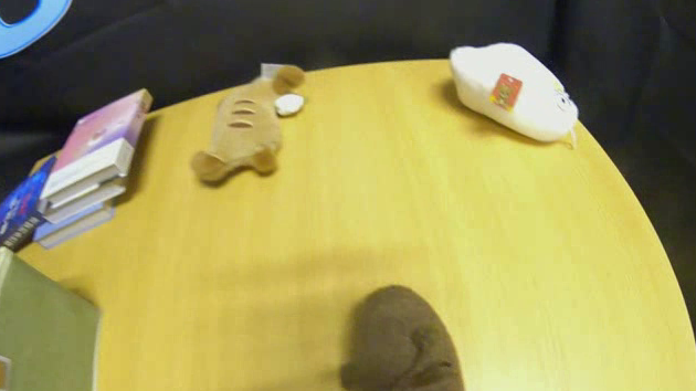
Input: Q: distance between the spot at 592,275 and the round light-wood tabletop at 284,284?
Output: 327 mm
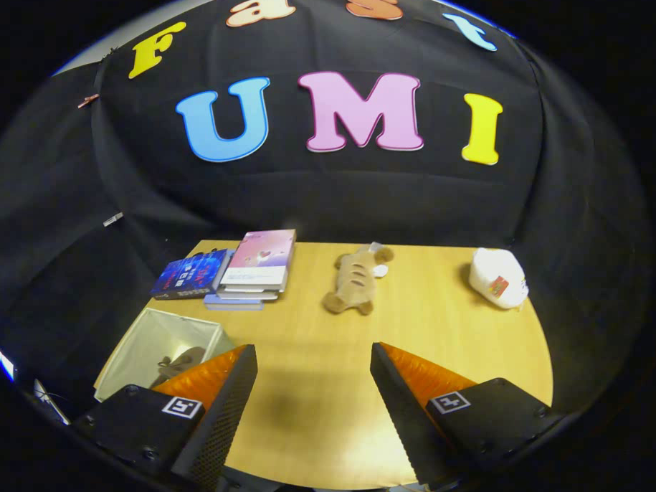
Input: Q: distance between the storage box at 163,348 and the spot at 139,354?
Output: 77 mm
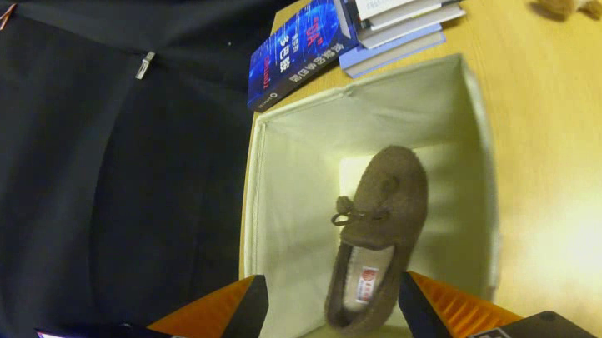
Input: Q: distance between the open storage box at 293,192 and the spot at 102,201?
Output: 683 mm
